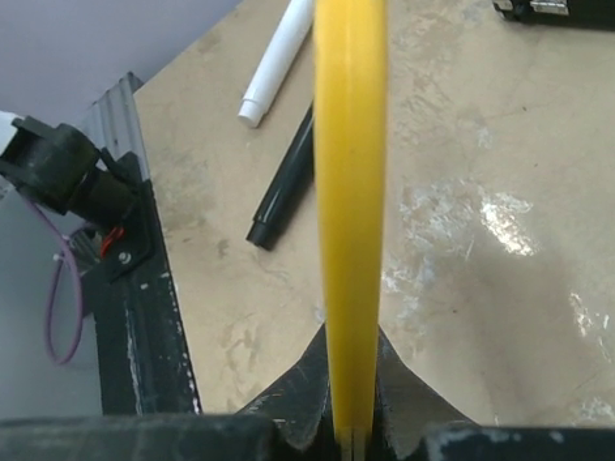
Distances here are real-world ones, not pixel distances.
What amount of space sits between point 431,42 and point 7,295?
0.65 m

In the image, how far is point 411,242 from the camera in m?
0.43

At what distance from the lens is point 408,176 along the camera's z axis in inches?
18.35

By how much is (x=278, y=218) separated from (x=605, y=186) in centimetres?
28.7

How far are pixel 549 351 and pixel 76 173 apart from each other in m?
0.51

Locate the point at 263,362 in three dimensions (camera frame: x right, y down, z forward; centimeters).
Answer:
(-3.9, 11.8, 45.6)

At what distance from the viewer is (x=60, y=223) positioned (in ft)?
2.49

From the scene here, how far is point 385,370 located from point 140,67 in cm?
86.2

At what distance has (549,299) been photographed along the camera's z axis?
34.4 cm

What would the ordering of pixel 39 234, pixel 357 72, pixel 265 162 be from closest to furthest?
pixel 357 72 < pixel 265 162 < pixel 39 234

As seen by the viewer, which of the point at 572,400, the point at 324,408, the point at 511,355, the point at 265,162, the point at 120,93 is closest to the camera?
the point at 324,408

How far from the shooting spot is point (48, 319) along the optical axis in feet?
2.17

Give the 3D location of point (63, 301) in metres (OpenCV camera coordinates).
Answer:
(-0.303, 0.089, 0.664)

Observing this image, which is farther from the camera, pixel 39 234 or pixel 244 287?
pixel 39 234

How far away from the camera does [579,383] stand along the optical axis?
308 millimetres

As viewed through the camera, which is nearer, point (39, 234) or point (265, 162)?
point (265, 162)

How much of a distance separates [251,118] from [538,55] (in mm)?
313

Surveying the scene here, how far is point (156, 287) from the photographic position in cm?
58.1

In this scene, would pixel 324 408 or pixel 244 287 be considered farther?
pixel 244 287

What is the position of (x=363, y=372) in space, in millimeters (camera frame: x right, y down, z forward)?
(8, 21, 75)

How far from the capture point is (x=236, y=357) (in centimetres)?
47.6

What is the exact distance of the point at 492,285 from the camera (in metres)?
0.37

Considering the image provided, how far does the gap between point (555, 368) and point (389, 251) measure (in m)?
0.17
